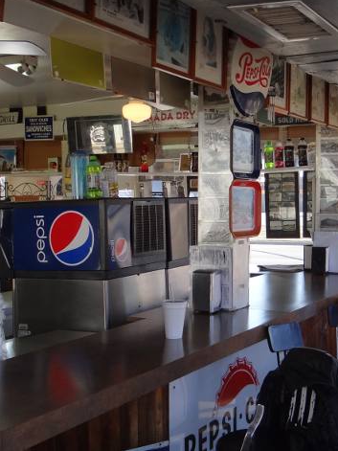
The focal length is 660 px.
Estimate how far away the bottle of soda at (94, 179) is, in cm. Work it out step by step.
Edge pixels: (94, 154), (94, 198)
True size ≈ 25.2 cm
Size in pixels = 198 - 154 = 44 px
Distance = focal length · true size / size in pixels = 660 · 25.2 / 44 = 378.0 cm
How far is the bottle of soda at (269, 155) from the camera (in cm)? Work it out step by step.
Edge pixels: (268, 141), (268, 169)
True size ≈ 30.8 cm
Size in pixels = 169 - 141 = 28 px
Distance = focal length · true size / size in pixels = 660 · 30.8 / 28 = 726.0 cm
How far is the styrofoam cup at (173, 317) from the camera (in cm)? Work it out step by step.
Edge pixels: (175, 300), (175, 339)
True size ≈ 18.3 cm
Size in pixels = 339 - 300 = 39 px
Distance = focal length · true size / size in pixels = 660 · 18.3 / 39 = 309.7 cm
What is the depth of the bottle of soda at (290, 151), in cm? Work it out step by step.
Edge pixels: (289, 138), (290, 167)
True size ≈ 31.0 cm
Size in pixels = √((290 - 289)² + (167 - 138)²) = 29 px
Distance = focal length · true size / size in pixels = 660 · 31.0 / 29 = 705.5 cm
